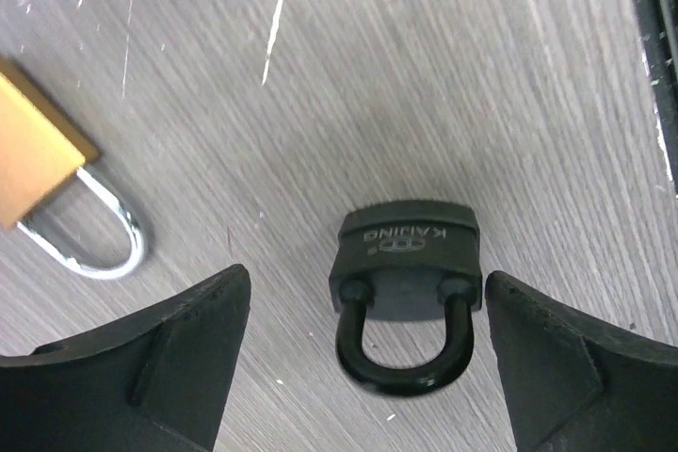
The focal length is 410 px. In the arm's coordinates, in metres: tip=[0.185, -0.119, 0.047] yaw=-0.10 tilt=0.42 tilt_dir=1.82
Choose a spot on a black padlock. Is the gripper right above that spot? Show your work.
Black padlock: at (406, 277)
Spot straight below the gripper: (365, 277)
Error right in the image: about 0.015 m
Error up in the image: about 0.007 m
Image right, in the arm's axes = (cos(yaw), sin(yaw)) = (cos(-0.10), sin(-0.10)) = (0.995, -0.100)
Image up, in the arm's axes = (-sin(yaw), cos(yaw)) = (0.100, 0.995)
Move = error right * image right + error up * image up = 0.015 * (0.995, -0.100) + 0.007 * (0.100, 0.995) = (0.016, 0.005) m
Goal = tip + move = (0.185, -0.119) + (0.016, 0.005) = (0.201, -0.114) m
Length of the move = sqrt(0.016^2 + 0.005^2) = 0.017 m
Lined up (within 0.02 m)? 0.017 < 0.02, so yes
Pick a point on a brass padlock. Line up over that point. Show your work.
Brass padlock: at (32, 150)
Spot straight below the gripper: (365, 277)
Error right in the image: about -0.143 m
Error up in the image: about 0.036 m
Image right, in the arm's axes = (cos(yaw), sin(yaw)) = (cos(-0.10), sin(-0.10)) = (0.995, -0.100)
Image up, in the arm's axes = (-sin(yaw), cos(yaw)) = (0.100, 0.995)
Move = error right * image right + error up * image up = -0.143 * (0.995, -0.100) + 0.036 * (0.100, 0.995) = (-0.139, 0.050) m
Goal = tip + move = (0.185, -0.119) + (-0.139, 0.050) = (0.046, -0.069) m
Length of the move = sqrt((-0.139)^2 + 0.050^2) = 0.148 m
Lined up to begin with (within 0.02 m)? 0.148 >= 0.02, so no
